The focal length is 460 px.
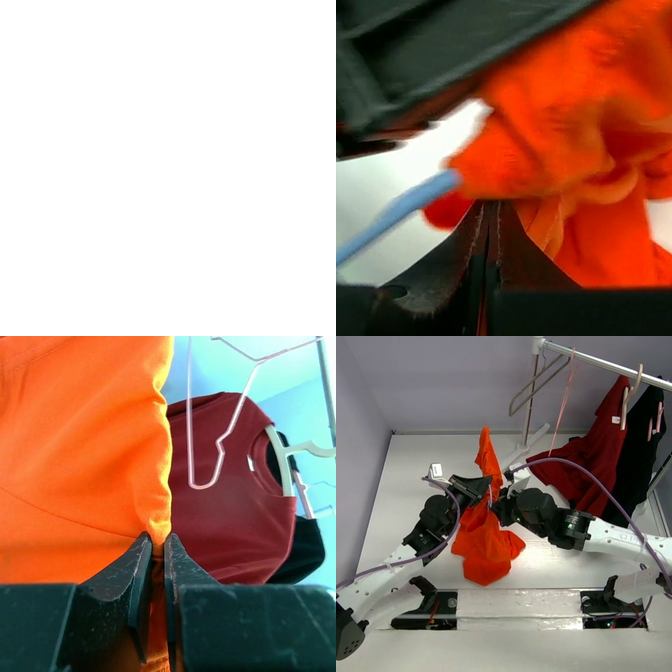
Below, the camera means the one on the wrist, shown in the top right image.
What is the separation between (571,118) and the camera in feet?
0.418

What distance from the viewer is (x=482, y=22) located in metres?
0.121

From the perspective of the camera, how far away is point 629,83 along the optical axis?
0.135 m

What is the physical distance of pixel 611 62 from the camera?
12.8 cm

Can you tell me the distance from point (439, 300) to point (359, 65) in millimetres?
72

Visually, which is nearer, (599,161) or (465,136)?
(599,161)

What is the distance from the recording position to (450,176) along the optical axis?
0.133 metres

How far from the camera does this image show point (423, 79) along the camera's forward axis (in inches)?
4.74

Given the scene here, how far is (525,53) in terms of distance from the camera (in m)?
0.126

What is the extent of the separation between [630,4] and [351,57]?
0.076m

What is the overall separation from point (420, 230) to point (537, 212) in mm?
333

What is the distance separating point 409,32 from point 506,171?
0.154 ft

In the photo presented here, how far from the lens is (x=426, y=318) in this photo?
43 mm

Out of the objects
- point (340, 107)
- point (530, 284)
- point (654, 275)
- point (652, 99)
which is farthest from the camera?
point (654, 275)

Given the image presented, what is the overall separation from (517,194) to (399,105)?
0.141ft

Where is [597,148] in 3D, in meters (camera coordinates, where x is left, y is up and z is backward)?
(-0.030, 0.006, -0.146)

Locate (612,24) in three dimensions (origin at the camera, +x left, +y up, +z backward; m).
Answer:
(-0.030, 0.039, -0.123)

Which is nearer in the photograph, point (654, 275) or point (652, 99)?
point (652, 99)

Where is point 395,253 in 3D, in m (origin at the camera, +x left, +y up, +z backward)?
(0.110, -0.086, -0.464)

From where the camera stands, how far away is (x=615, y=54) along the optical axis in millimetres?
127

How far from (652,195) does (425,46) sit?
31.4 centimetres

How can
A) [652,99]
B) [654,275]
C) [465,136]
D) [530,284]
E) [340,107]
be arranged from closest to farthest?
1. [530,284]
2. [340,107]
3. [652,99]
4. [654,275]
5. [465,136]
